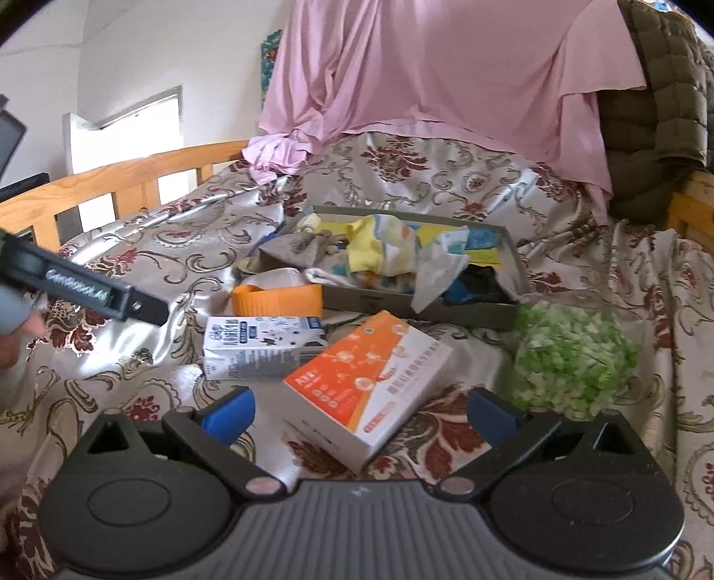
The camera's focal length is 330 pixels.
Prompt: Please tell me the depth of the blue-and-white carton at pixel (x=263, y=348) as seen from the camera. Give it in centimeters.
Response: Maybe 27.4 centimeters.

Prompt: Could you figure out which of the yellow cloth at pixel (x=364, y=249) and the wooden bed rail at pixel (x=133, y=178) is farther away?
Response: The more distant is the wooden bed rail.

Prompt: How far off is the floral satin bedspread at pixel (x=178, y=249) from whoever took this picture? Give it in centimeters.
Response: 38.0 centimeters from the camera.

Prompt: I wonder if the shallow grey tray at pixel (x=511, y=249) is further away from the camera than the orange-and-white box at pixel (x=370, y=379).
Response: Yes.

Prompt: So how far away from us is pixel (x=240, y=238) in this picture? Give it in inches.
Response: Depth: 17.6 inches.

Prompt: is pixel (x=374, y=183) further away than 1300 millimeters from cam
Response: No.

